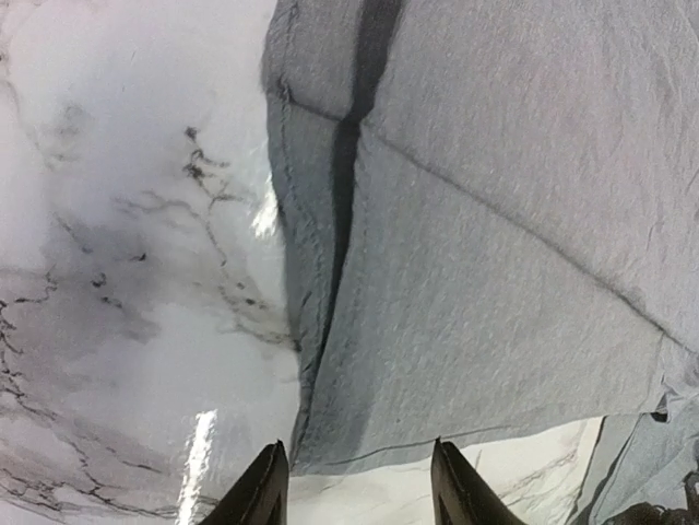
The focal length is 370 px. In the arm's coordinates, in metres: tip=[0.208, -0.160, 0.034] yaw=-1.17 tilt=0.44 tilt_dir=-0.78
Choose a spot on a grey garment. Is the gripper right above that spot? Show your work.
Grey garment: pixel (492, 273)
Spot straight below the gripper: (324, 406)
Error right in the picture ≈ 0.063 m
Error up in the picture ≈ 0.039 m
Picture right, in the arm's axes = (cos(yaw), sin(yaw)) = (cos(-1.17), sin(-1.17)) = (0.390, -0.921)
Picture up, in the arm's axes = (-sin(yaw), cos(yaw)) = (0.921, 0.390)
Move = error right × picture right + error up × picture up = 0.063 × (0.390, -0.921) + 0.039 × (0.921, 0.390) = (0.060, -0.043) m
New position = tip + move = (0.208, -0.160) + (0.060, -0.043) = (0.268, -0.203) m
Length of the move = √(0.060² + (-0.043)²) = 0.074 m
Lined up (within 0.02 m)? 0.074 ≥ 0.02, so no
